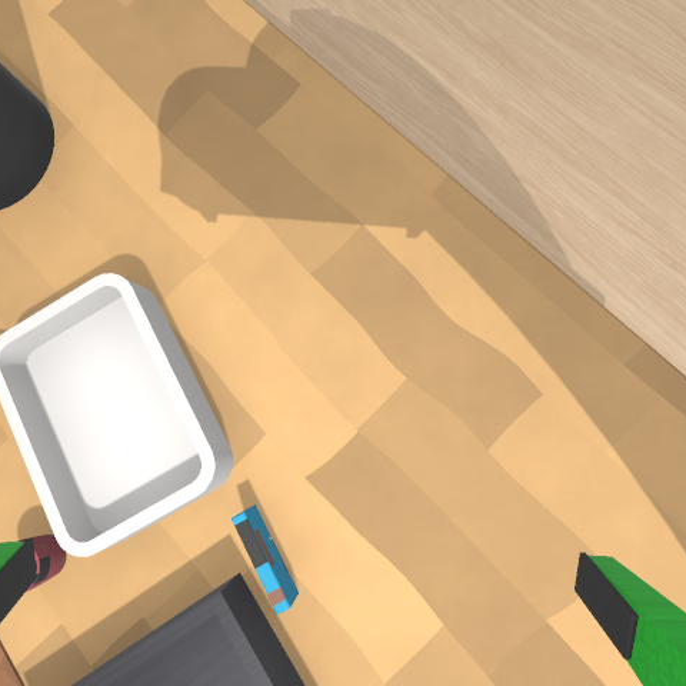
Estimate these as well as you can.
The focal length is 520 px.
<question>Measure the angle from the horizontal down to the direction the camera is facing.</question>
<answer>80 degrees</answer>
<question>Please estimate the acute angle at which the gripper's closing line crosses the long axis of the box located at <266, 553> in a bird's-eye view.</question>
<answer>60 degrees</answer>
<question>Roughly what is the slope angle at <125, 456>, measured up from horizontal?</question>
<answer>0 degrees</answer>
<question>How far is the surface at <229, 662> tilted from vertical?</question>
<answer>90 degrees</answer>
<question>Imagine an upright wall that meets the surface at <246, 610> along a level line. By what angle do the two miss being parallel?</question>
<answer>0 degrees</answer>
